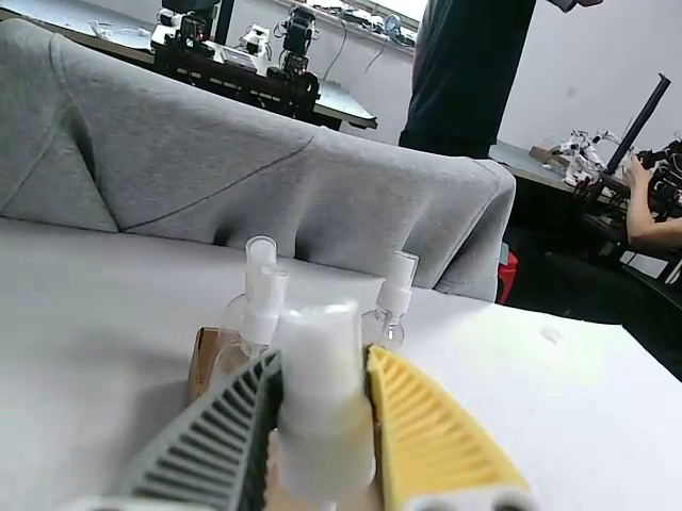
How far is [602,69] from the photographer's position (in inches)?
93.30

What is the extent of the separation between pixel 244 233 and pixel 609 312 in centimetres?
137.3

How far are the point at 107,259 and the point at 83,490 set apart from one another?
0.802ft

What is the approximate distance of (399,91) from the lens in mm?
2260

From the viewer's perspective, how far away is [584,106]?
2447 millimetres

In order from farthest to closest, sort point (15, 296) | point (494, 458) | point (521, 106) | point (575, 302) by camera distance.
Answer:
point (521, 106) → point (575, 302) → point (15, 296) → point (494, 458)

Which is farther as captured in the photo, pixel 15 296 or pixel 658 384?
pixel 658 384

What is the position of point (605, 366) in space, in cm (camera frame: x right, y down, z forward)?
(32.7, 13.6, 59.9)

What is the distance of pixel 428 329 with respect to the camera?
1.773ft

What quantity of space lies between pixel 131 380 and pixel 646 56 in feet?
9.213

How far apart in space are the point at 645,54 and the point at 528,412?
8.416 feet

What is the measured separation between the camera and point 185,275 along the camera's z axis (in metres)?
0.484

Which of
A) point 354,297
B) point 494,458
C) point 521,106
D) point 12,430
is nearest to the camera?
point 494,458

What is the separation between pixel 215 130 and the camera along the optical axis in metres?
0.404

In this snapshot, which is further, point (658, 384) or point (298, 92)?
point (298, 92)

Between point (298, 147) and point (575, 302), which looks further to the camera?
point (575, 302)

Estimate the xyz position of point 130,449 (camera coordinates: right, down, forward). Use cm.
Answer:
(-13.4, 12.2, 30.6)

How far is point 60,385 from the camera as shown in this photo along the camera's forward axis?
1.082 ft

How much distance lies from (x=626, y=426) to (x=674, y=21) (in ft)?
8.436

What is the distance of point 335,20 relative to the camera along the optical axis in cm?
203.9

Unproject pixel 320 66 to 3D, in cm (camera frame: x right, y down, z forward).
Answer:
(-9.8, -84.5, 213.6)

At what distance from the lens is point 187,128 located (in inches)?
15.60

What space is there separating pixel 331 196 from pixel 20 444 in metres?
0.321
